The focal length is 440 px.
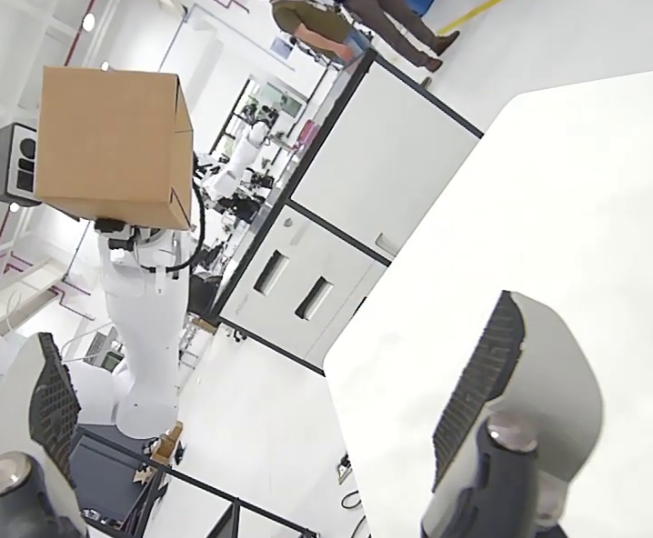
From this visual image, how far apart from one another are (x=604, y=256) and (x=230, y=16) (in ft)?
20.30

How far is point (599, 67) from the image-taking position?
169.3 cm

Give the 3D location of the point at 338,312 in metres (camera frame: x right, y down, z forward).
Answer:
(0.023, 0.113, 1.162)

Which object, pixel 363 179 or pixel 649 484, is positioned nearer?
pixel 649 484

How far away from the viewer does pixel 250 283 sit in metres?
1.12

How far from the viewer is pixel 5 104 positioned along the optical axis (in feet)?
14.82

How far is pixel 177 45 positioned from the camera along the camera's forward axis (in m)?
5.51

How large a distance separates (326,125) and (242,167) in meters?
1.13

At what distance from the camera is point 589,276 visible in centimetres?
43.6

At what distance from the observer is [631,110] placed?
0.51 m

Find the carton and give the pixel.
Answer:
[115, 146]

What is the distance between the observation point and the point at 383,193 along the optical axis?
107.7 centimetres

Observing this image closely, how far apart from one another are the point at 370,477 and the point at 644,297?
0.36 metres

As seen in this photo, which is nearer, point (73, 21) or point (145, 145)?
point (145, 145)

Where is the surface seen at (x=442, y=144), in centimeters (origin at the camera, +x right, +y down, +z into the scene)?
(25.5, -28.3, 104.2)

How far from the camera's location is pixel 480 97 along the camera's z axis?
2500mm

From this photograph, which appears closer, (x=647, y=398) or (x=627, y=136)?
(x=647, y=398)

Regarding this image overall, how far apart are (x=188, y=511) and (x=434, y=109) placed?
3.29 m
